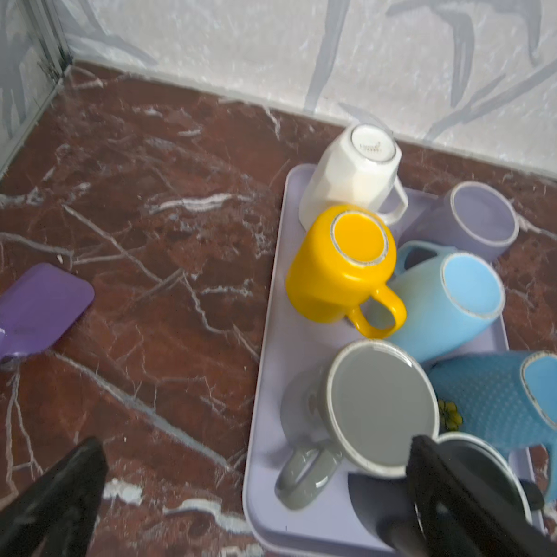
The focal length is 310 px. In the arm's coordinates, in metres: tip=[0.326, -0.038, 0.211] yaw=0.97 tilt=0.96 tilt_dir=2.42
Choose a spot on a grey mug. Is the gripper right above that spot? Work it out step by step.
Grey mug: pixel (381, 405)
Spot straight below the gripper: (216, 455)
Offset right in the image ≈ 0.095 m
Offset up in the image ≈ 0.025 m
Image right, in the arm's axes = (cos(yaw), sin(yaw)) = (cos(0.97), sin(0.97)) = (0.565, 0.825)
Image up, in the arm's axes = (-sin(yaw), cos(yaw)) = (-0.825, 0.565)
Move = offset right × image right + offset up × image up = 0.095 × (0.565, 0.825) + 0.025 × (-0.825, 0.565) = (0.033, 0.092) m
Goal = tip + move = (0.326, -0.038) + (0.033, 0.092) = (0.359, 0.054) m
Distance to move = √(0.033² + 0.092²) = 0.098 m
Lined up (within 0.02 m)? 0.098 ≥ 0.02, so no
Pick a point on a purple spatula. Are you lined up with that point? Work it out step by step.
Purple spatula: pixel (29, 309)
Spot straight below the gripper: (216, 455)
Offset right in the image ≈ -0.174 m
Offset up in the image ≈ 0.111 m
Image right, in the arm's axes = (cos(yaw), sin(yaw)) = (cos(0.97), sin(0.97)) = (0.565, 0.825)
Image up, in the arm's axes = (-sin(yaw), cos(yaw)) = (-0.825, 0.565)
Move = offset right × image right + offset up × image up = -0.174 × (0.565, 0.825) + 0.111 × (-0.825, 0.565) = (-0.190, -0.081) m
Goal = tip + move = (0.326, -0.038) + (-0.190, -0.081) = (0.136, -0.119) m
Distance to move = √((-0.190)² + (-0.081)²) = 0.207 m
Lined up (within 0.02 m)? 0.207 ≥ 0.02, so no
